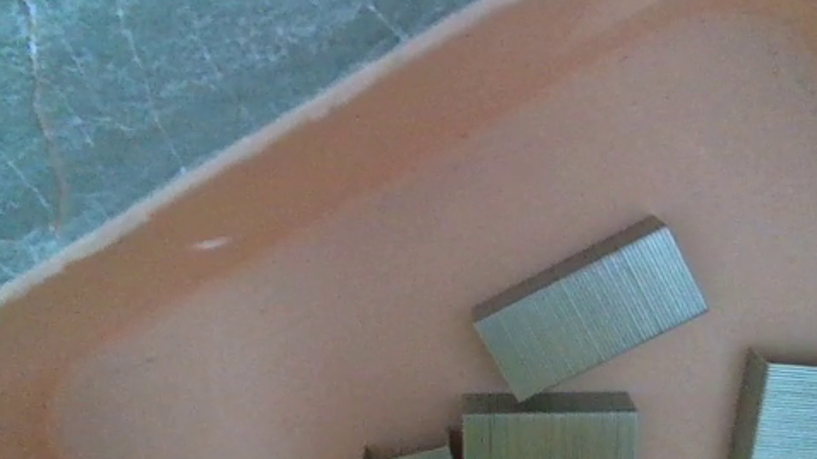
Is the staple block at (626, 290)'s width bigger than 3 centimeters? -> no
